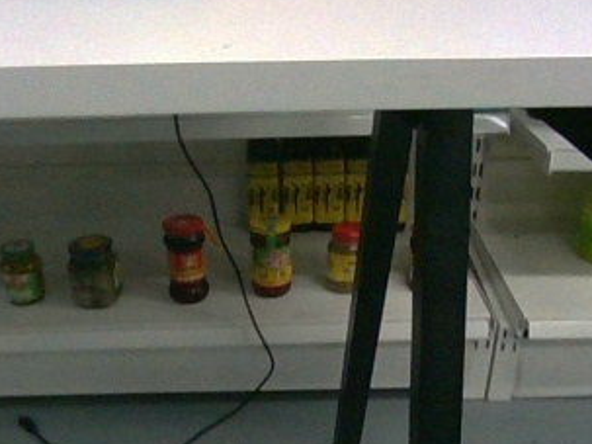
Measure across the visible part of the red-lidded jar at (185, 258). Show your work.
Physical span ≈ 14.5 cm
Edge pixels: (184, 215), (187, 303)
Span in pixels = sqrt((187 - 184)^2 + (303 - 215)^2) = 88 px
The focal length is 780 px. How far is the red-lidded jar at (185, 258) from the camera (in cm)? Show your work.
Depth = focal length * physical span / span in pixels = 780 * 14.5 / 88 = 128.5 cm
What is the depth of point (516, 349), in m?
1.289
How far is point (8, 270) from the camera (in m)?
1.257
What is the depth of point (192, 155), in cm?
148.1
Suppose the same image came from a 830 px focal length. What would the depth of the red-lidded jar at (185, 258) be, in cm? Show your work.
Depth = focal length * physical span / span in pixels = 830 * 14.5 / 88 = 136.8 cm
